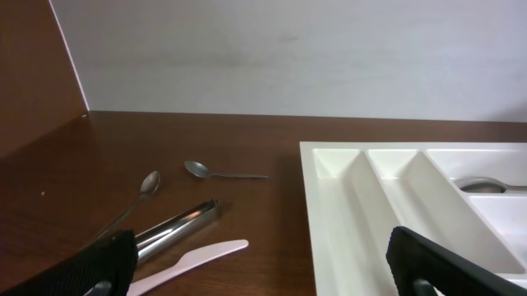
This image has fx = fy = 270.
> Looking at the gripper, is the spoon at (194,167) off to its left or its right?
Left
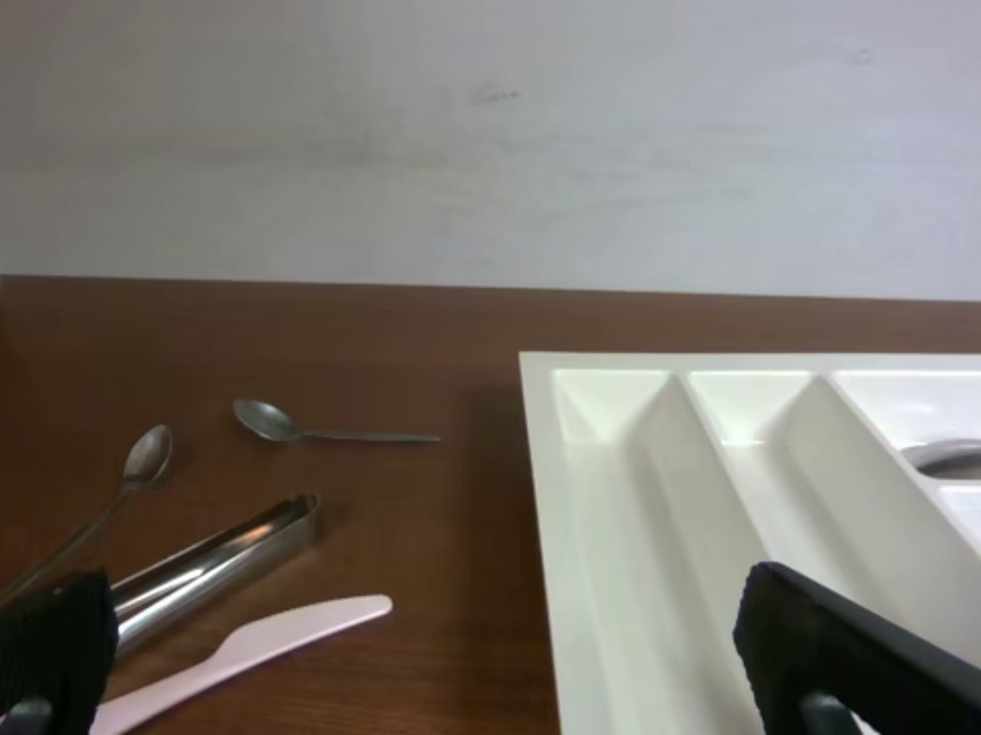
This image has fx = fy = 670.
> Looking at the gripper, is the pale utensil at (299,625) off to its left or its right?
Left
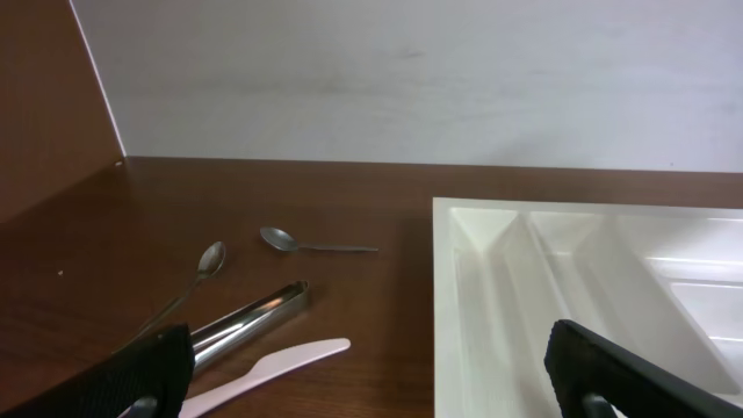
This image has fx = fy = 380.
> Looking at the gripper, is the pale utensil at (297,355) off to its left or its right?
Left
